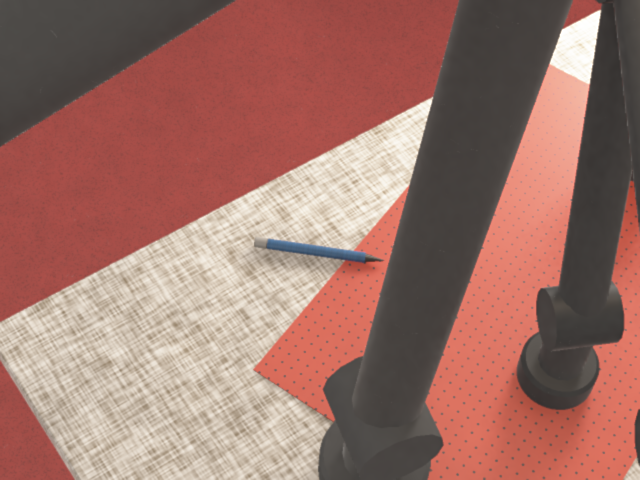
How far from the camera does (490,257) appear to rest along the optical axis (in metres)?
1.326

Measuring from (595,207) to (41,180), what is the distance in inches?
66.78

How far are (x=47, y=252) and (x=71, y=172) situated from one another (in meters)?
0.201

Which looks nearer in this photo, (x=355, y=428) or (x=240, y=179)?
(x=355, y=428)

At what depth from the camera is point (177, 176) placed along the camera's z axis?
255.3cm

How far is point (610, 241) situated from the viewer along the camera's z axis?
1065mm

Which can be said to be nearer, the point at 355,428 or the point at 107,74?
the point at 107,74

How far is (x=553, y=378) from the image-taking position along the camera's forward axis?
1.205m

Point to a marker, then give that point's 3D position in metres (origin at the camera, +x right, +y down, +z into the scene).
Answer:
(314, 250), at (-0.006, 0.011, 1.309)

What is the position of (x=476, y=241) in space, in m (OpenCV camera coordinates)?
(0.105, 0.001, 0.835)

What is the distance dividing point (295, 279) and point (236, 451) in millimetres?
205

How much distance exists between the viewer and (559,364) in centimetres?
118.3

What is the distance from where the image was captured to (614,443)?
1.206 meters

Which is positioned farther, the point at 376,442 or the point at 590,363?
the point at 590,363

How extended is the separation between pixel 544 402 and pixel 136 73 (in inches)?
67.02

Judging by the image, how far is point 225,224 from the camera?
1.339 metres

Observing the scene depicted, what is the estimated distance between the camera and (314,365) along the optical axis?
1242 mm

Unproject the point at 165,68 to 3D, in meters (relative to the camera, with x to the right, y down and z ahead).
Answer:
(-0.339, -0.377, 2.722)
